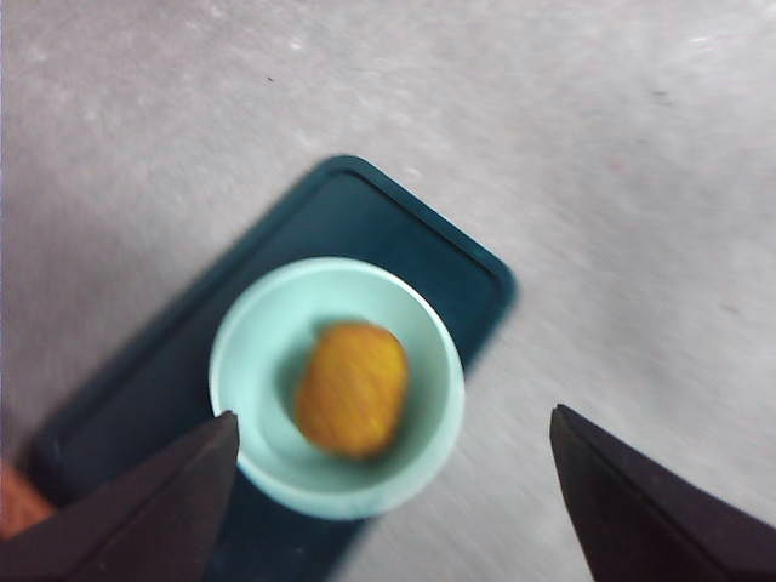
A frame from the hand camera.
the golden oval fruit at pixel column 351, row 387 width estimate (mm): 56
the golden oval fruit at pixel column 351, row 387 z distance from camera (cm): 28.8
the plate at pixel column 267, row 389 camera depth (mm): 317
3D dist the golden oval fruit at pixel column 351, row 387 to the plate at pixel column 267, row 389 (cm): 5.8
